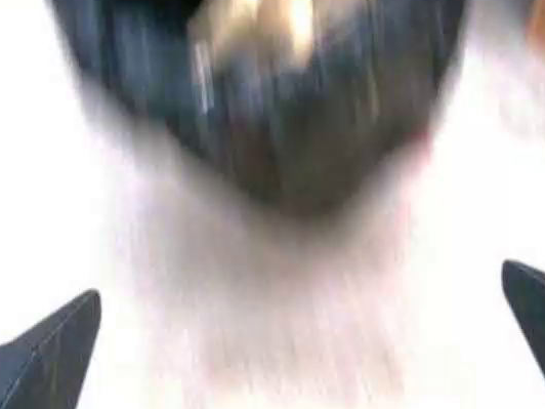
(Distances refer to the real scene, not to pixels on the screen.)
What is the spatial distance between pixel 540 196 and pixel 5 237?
1.797 feet

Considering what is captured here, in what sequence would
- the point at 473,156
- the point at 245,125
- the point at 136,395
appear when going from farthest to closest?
1. the point at 473,156
2. the point at 136,395
3. the point at 245,125

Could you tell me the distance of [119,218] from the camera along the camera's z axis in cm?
43.3

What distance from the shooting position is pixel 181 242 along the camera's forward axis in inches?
16.90

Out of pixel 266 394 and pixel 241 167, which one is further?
pixel 266 394

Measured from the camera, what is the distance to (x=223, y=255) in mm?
428

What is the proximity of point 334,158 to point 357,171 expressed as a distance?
0.025m

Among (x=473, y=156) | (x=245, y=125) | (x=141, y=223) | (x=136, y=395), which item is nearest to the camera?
(x=245, y=125)

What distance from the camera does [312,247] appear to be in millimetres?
456

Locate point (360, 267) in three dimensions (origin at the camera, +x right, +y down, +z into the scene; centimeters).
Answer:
(7.8, 4.2, 45.1)

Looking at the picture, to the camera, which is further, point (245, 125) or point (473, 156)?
point (473, 156)

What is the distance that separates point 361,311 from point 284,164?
0.591 feet

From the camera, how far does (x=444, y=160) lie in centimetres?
58.7

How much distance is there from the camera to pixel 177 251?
42.1cm

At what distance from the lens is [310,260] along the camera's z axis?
1.457ft

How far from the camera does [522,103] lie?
718 millimetres

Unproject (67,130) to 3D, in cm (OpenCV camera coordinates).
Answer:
(-20.2, -5.4, 49.6)

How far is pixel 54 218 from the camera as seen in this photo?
419 millimetres

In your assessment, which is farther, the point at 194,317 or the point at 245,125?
the point at 194,317

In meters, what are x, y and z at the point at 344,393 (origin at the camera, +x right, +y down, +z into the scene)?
(0.052, 0.103, 0.365)

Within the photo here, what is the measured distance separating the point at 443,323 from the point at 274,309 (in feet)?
0.478

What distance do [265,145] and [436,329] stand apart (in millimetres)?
237

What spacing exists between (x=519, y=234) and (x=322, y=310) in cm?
24.9
